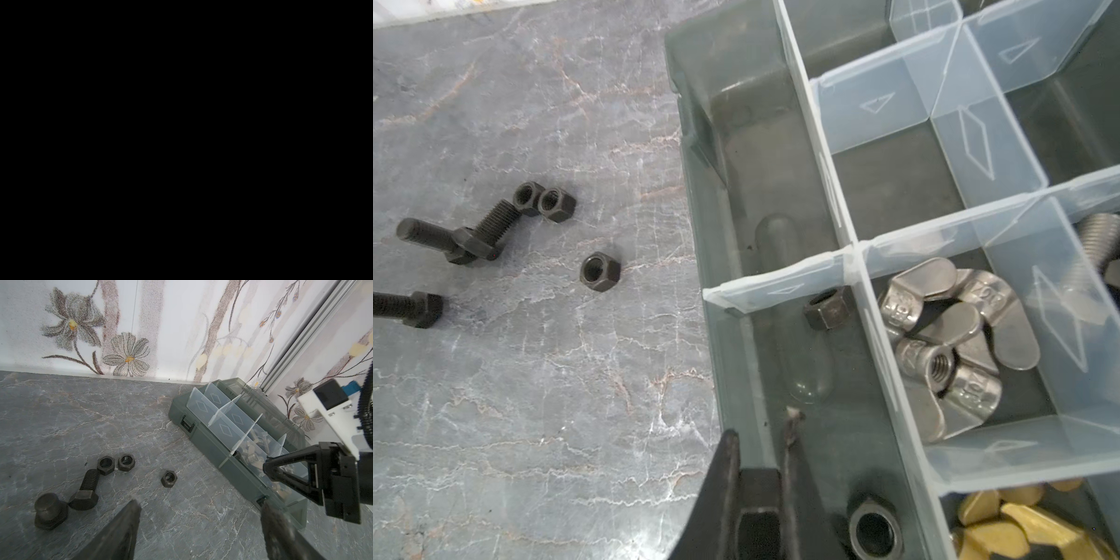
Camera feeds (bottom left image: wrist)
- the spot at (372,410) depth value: 16.8 cm
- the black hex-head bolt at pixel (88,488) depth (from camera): 19.1 cm
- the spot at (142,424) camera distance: 30.1 cm
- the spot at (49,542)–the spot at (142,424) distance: 17.7 cm
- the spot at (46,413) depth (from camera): 25.2 cm
